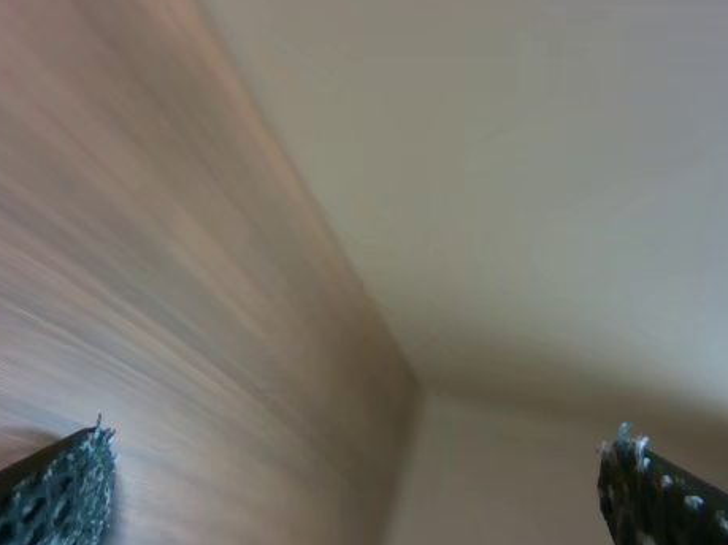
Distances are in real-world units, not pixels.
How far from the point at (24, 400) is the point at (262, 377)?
Just about 274 millimeters.
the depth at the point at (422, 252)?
Looks like 668 millimeters.
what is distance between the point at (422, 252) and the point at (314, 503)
Somewhere around 388 millimeters.
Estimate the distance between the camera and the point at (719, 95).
I'd estimate 367 millimeters.
